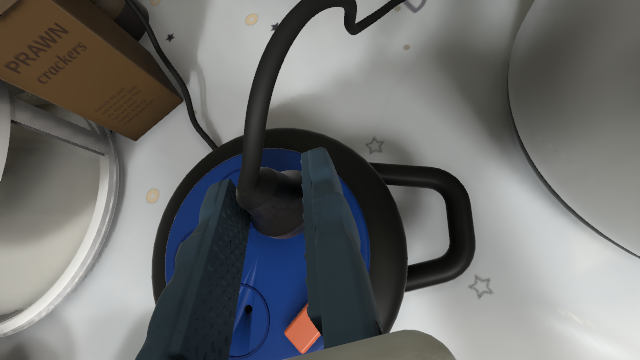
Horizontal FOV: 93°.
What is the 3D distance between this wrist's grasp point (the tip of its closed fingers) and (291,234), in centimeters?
3.0

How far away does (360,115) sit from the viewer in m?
0.280

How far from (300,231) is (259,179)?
0.045 meters

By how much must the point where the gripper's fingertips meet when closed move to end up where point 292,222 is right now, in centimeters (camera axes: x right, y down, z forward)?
(-0.7, 2.2, -0.4)

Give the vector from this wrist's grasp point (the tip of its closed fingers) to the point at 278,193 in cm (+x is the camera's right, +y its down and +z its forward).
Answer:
(-1.0, 0.8, -2.2)

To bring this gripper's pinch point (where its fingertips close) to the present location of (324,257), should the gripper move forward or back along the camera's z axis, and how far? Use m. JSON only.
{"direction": "back", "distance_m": 0.057}

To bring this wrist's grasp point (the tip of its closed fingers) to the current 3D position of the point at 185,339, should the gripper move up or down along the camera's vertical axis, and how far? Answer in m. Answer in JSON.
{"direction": "down", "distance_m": 0.044}

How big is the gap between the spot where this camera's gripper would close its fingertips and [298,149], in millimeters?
70

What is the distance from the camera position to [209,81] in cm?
32.9

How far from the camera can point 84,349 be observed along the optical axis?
0.283 meters

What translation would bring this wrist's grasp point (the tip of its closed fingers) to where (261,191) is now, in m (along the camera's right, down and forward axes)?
(-0.016, 0.007, -0.028)

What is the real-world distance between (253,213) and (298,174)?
3.0 cm

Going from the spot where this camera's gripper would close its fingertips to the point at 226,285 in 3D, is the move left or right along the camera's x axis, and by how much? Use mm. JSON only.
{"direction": "left", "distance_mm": 27}

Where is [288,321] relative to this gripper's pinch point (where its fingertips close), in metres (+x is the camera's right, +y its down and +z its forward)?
(-0.013, 0.084, 0.037)

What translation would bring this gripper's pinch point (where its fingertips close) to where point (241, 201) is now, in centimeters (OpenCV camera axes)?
(-2.3, 1.1, -2.6)

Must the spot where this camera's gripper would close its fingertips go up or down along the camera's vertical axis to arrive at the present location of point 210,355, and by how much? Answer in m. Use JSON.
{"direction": "down", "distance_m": 0.052}

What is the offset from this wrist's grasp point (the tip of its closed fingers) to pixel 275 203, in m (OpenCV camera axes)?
(-0.012, 0.012, -0.020)

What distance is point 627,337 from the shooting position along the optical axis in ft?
0.656

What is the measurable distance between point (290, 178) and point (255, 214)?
0.068 feet

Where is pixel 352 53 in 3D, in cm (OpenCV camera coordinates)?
(3.2, -12.4, 29.8)
